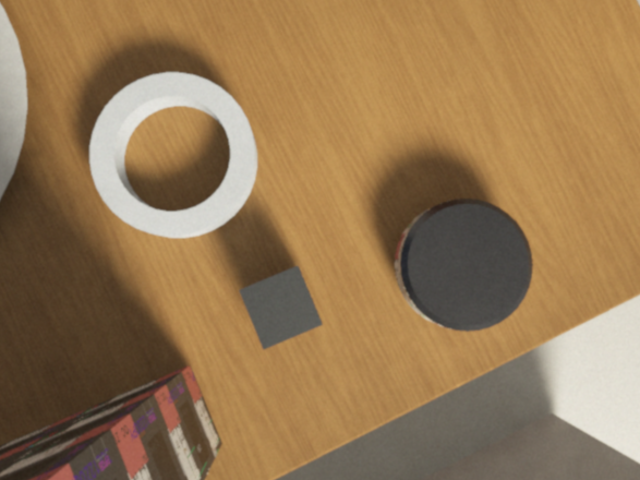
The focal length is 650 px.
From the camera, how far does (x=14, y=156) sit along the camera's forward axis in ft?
1.397

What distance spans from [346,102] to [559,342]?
963 mm

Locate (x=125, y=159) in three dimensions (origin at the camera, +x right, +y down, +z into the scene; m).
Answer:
(-0.134, -0.055, 0.443)

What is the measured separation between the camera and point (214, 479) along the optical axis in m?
0.434

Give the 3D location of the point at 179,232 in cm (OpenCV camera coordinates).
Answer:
(-9.1, -0.5, 41.8)

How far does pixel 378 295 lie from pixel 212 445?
146 mm

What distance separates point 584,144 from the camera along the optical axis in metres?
0.451

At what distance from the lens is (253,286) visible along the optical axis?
0.401m

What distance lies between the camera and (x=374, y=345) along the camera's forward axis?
1.446 feet

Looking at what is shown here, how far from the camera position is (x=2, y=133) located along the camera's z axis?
429mm

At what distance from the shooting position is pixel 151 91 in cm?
42.2

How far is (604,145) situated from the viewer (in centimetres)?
45.1

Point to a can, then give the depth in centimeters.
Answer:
(463, 264), 41.0 centimeters

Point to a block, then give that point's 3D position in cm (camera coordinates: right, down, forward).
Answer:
[280, 307], at (-2.4, 4.2, 40.1)

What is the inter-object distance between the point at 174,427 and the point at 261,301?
0.093 meters

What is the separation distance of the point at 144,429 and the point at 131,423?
0.015 metres
